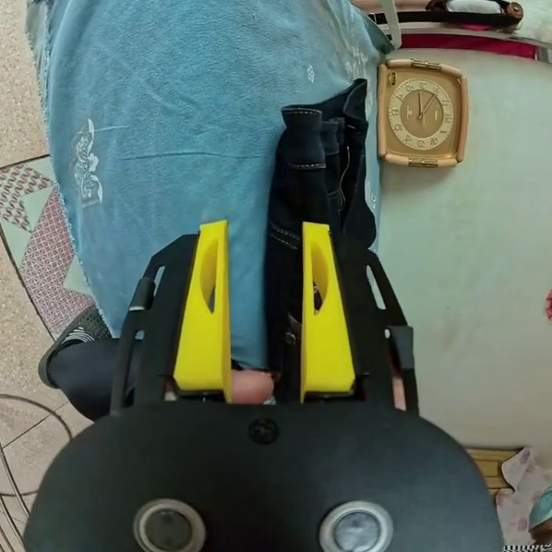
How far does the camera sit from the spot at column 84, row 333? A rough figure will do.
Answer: 66 cm
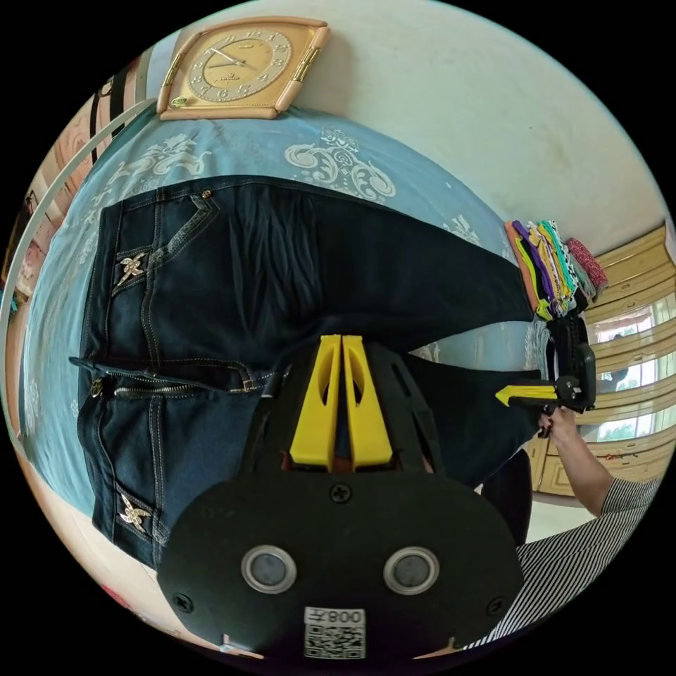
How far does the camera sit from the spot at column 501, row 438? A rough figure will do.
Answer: 44 cm
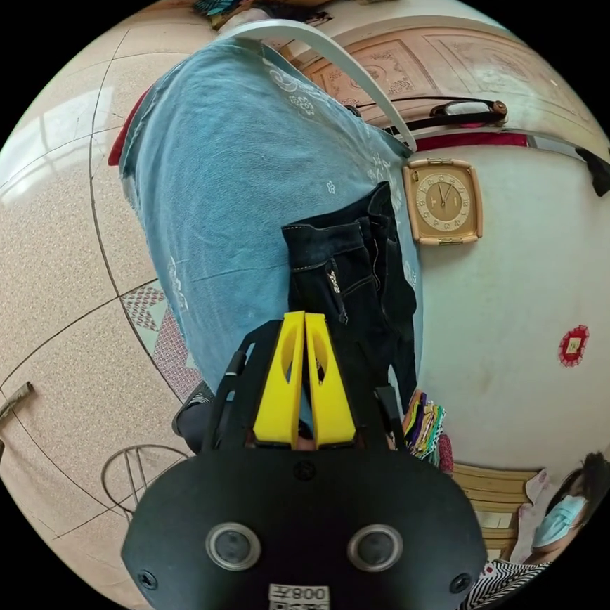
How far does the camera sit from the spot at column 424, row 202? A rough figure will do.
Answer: 90 cm
